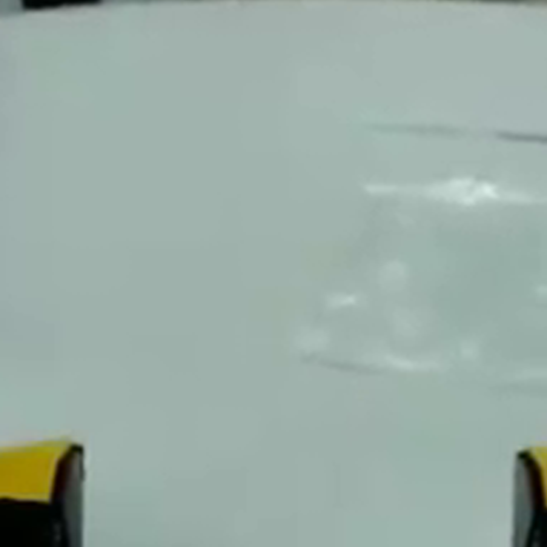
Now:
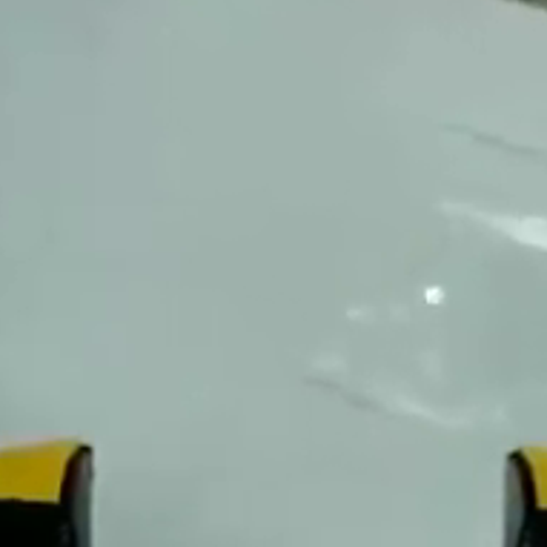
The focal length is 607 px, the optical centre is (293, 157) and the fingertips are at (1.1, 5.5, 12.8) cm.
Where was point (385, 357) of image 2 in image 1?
[354, 326]
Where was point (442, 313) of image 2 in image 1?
[404, 281]
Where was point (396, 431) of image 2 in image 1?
[380, 386]
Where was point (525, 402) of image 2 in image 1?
[497, 336]
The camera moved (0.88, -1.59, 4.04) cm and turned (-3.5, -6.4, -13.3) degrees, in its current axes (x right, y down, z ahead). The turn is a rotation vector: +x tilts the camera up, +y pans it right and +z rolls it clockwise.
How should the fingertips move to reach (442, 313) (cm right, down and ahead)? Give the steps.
Same point in image 1: (404, 281)
Lens distortion: too large to triangulate
Depth ≈ 36.0 cm
Right of the camera ≈ 9.3 cm
Down from the camera ≈ 9.7 cm
Offset = (right, down, depth) - fingertips = (9.3, 9.7, 36.0) - (1.1, 5.5, 12.8) = (8.2, 4.2, 23.2) cm
Between the fingers? no
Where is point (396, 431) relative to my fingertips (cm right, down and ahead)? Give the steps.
Same point in image 1: (380, 386)
Lens distortion: too large to triangulate
Depth ≈ 28.3 cm
Right of the camera ≈ 5.3 cm
Down from the camera ≈ 13.9 cm
Offset = (right, down, depth) - fingertips = (5.3, 13.9, 28.3) - (1.1, 5.5, 12.8) = (4.2, 8.4, 15.5) cm
Between the fingers? no
